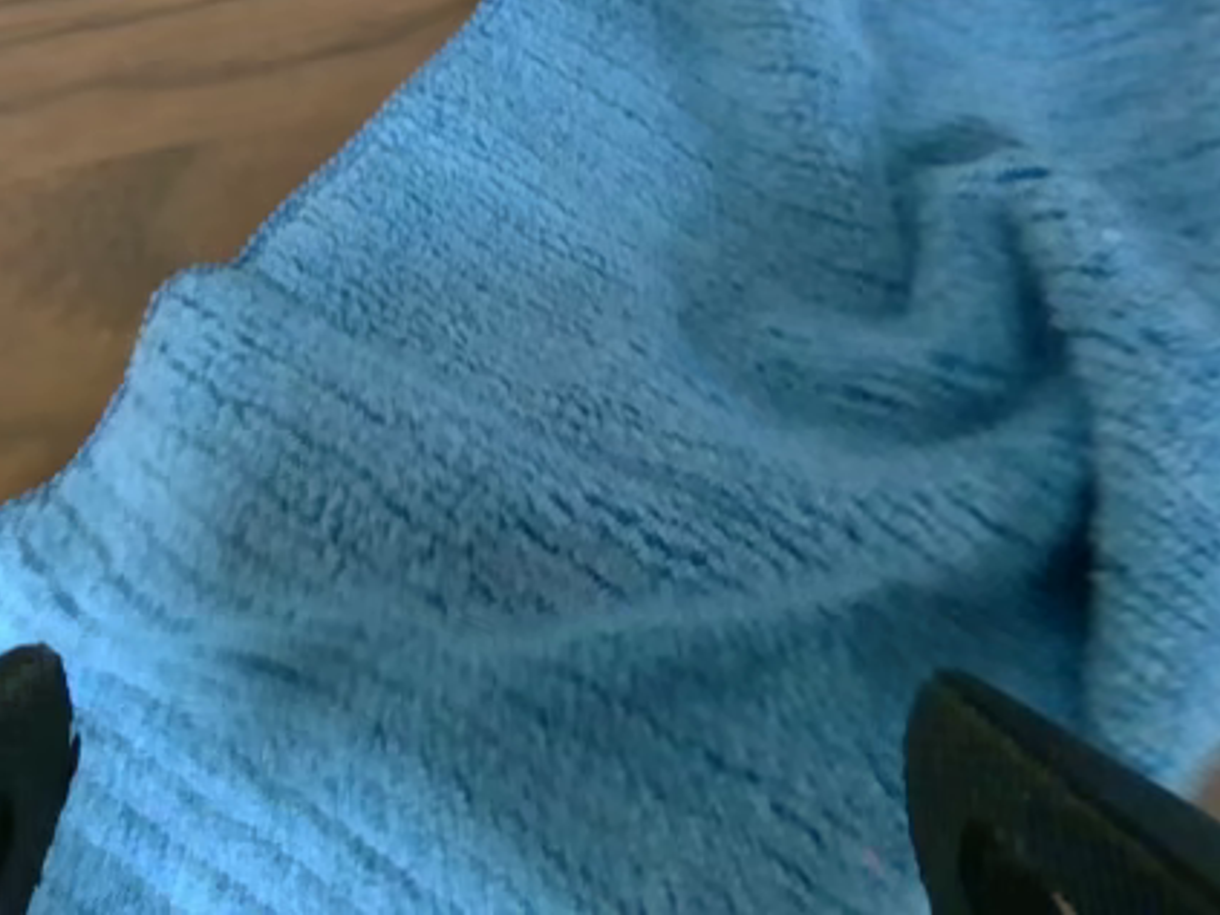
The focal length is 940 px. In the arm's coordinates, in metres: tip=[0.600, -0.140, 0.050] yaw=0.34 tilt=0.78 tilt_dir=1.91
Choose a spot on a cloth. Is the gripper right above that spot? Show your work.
Cloth: at (803, 356)
Where the gripper would land: (483, 735)
Gap right in the picture ≈ 0.048 m
Gap up in the picture ≈ 0.056 m
Picture right, in the arm's axes = (cos(yaw), sin(yaw)) = (cos(0.34), sin(0.34)) = (0.943, 0.333)
Picture up, in the arm's axes = (-sin(yaw), cos(yaw)) = (-0.333, 0.943)
Move = gap right · picture right + gap up · picture up = 0.048 · (0.943, 0.333) + 0.056 · (-0.333, 0.943) = (0.027, 0.069) m
Target = tip + move = (0.600, -0.140) + (0.027, 0.069) = (0.627, -0.071) m
Distance to move = √(0.027² + 0.069²) = 0.074 m
Lined up (within 0.02 m)? 0.074 ≥ 0.02, so no
